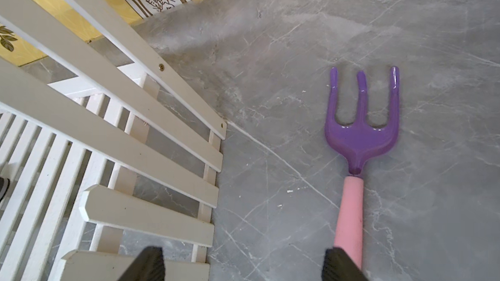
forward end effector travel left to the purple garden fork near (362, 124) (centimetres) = 19.8
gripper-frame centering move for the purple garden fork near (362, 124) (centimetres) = right by 12.9, down by 7.0
